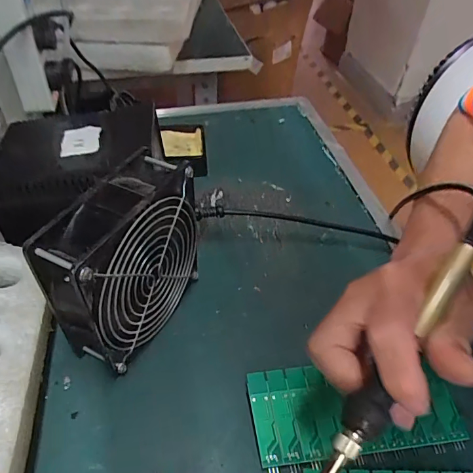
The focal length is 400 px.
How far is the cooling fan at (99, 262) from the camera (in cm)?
28.8
